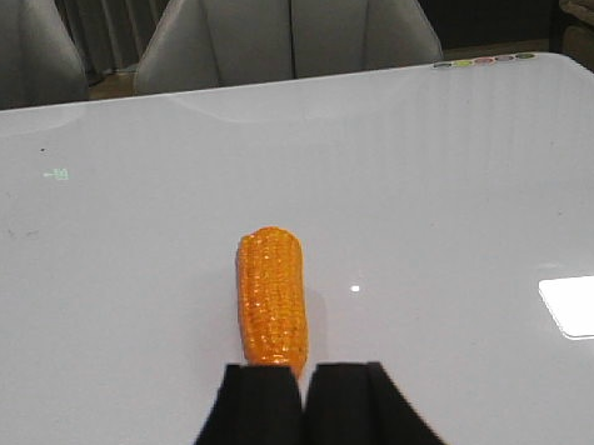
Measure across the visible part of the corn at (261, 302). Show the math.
Real size ≈ 3.8 cm
Endpoints: (239, 303), (303, 301)
Apparent size = √((303 − 239)² + (303 − 301)²) = 64 px
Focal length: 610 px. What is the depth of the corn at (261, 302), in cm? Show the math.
Distance = focal length × real size ÷ apparent size = 610 × 3.8 ÷ 64 = 36.2 cm
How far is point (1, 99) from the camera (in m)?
1.16
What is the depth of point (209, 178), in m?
0.61
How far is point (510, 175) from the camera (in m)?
0.55
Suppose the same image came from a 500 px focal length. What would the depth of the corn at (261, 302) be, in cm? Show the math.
Distance = focal length × real size ÷ apparent size = 500 × 3.8 ÷ 64 = 29.7 cm
